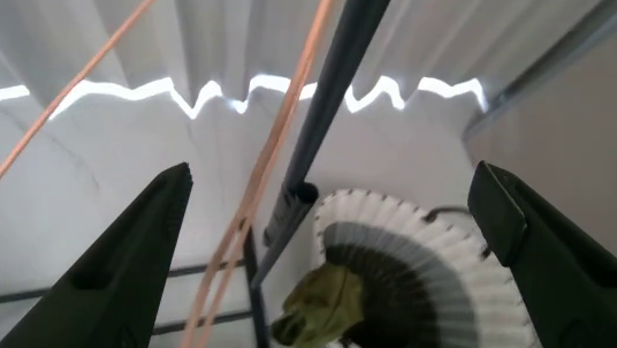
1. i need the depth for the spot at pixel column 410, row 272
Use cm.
99.4 centimetres
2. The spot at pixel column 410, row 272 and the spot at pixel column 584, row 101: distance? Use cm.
71.1 centimetres
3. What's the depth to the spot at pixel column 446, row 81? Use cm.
151.2 centimetres
